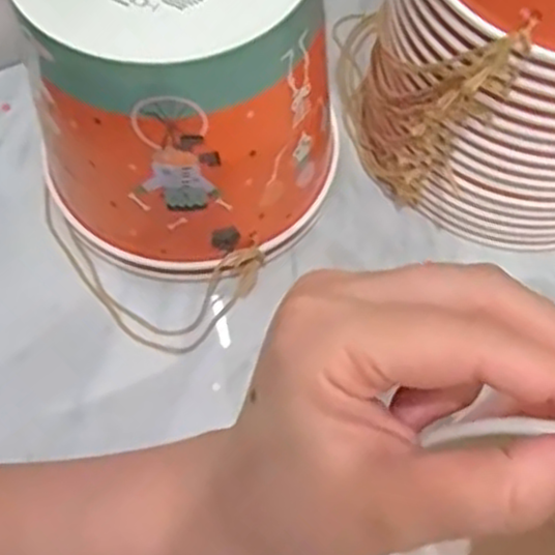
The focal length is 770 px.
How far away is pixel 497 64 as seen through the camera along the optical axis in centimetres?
30.3

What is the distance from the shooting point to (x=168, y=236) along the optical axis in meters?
0.385

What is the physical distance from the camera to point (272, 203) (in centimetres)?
38.3

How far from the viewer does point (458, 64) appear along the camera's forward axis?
32.3cm

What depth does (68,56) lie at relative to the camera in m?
0.303

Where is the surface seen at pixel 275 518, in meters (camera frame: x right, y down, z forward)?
(0.000, 0.069, 0.221)

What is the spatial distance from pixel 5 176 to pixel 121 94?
0.551 ft

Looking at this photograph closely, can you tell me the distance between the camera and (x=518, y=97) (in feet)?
1.050

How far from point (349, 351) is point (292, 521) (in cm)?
5.6

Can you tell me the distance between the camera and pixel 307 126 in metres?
0.364

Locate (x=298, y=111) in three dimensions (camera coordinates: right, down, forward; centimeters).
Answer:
(1.0, -7.5, 34.9)

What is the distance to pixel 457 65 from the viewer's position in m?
0.324

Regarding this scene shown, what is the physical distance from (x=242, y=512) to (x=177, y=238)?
0.184m

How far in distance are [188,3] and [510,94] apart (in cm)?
13.8

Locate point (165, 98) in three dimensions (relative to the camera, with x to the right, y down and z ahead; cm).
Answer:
(-4.4, -7.0, 30.6)

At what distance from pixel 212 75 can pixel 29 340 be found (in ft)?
0.596

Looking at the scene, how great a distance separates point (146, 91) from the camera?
30.4 cm

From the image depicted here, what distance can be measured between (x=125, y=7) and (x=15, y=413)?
0.658ft
